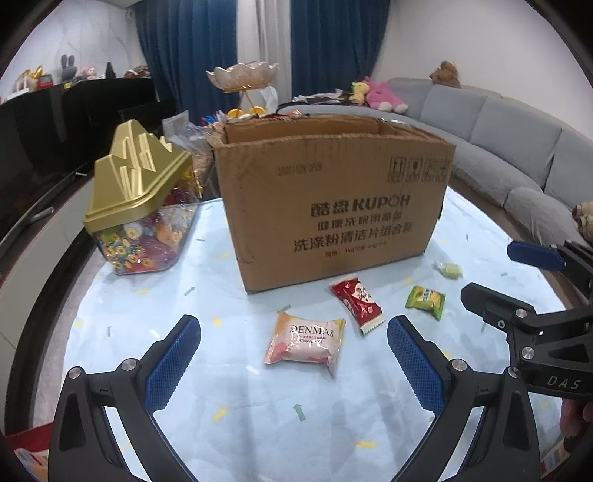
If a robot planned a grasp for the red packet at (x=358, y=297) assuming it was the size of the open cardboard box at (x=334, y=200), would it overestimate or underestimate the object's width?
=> Overestimate.
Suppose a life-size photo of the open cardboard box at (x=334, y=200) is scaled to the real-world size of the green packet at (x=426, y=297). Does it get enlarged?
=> No.
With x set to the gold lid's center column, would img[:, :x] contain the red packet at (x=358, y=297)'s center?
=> No.
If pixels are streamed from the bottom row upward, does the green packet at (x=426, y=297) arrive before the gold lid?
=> Yes.
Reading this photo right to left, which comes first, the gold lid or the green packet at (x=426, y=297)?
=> The green packet.
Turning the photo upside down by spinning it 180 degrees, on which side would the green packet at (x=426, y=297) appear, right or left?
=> Left.
